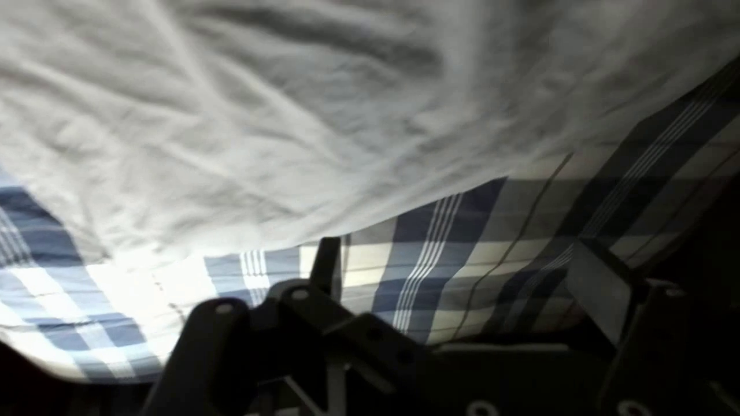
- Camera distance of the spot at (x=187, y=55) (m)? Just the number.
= 0.231
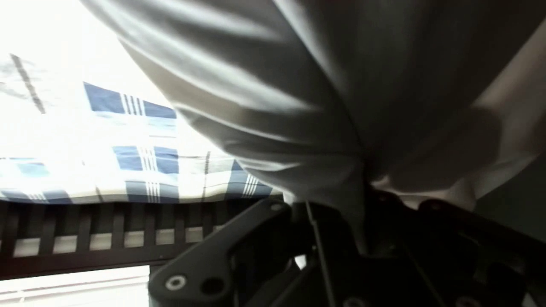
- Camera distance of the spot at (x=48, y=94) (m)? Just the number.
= 0.562
